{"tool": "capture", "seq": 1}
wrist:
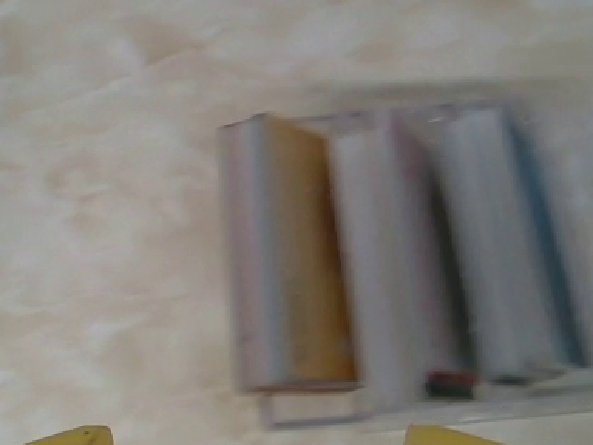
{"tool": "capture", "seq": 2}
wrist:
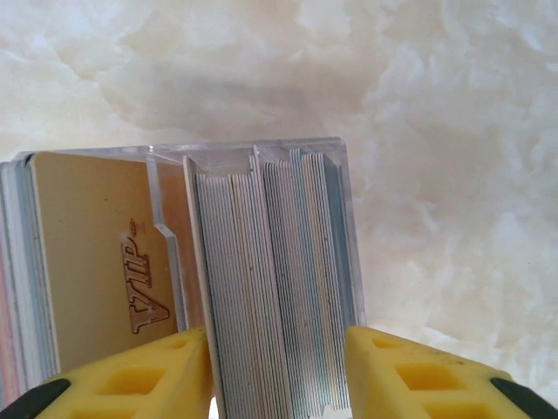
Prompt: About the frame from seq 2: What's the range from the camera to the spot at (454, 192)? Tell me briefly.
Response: Around 184 mm.

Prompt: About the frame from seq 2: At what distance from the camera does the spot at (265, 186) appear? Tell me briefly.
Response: The depth is 93 mm.

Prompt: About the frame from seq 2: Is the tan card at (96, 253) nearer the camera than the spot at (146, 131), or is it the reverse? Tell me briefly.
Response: I'd say the tan card at (96, 253).

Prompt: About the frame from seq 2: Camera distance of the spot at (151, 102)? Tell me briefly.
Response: About 157 mm.

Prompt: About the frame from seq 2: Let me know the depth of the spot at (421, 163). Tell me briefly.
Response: About 181 mm from the camera.

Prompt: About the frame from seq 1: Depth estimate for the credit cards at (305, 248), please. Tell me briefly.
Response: It's 188 mm away.

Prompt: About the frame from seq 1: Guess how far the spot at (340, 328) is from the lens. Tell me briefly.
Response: Looks like 189 mm.

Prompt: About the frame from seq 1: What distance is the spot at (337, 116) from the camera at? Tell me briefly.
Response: It's roughly 278 mm from the lens.

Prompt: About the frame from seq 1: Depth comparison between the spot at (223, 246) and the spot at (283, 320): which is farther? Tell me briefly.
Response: The more distant is the spot at (223, 246).

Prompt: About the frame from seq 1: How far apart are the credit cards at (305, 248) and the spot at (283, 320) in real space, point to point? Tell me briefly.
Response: approx 26 mm

